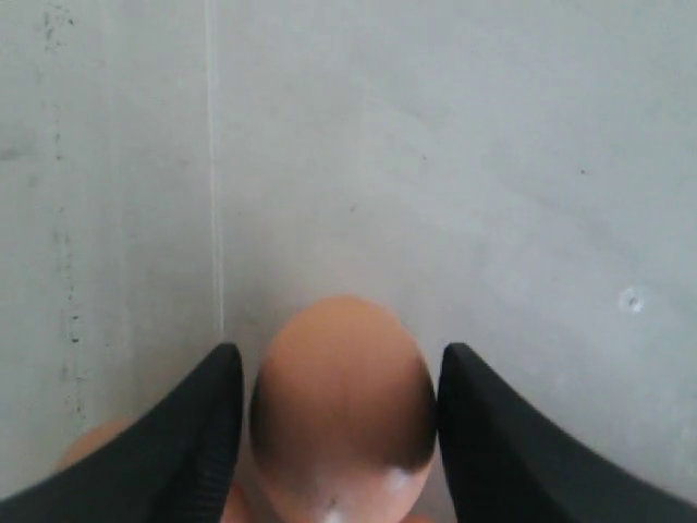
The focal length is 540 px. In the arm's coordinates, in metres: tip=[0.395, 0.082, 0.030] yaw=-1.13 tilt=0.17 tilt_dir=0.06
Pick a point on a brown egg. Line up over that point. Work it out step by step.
Brown egg: pixel (342, 413)
Spot straight below the gripper: (344, 382)
Error right in the image ≈ -0.002 m
Error up in the image ≈ 0.001 m
Image right, in the arm's axes = (cos(yaw), sin(yaw)) = (cos(-1.13), sin(-1.13)) = (0.427, -0.904)
Image up, in the arm's axes = (-sin(yaw), cos(yaw)) = (0.904, 0.427)
Move = error right · image right + error up · image up = -0.002 · (0.427, -0.904) + 0.001 · (0.904, 0.427) = (0.000, 0.002) m
Goal = tip + move = (0.395, 0.082) + (0.000, 0.002) = (0.395, 0.084) m
Length of the move = √(0.000² + 0.002²) = 0.002 m
Lined up before the move (within 0.02 m)? 0.002 < 0.02, so yes
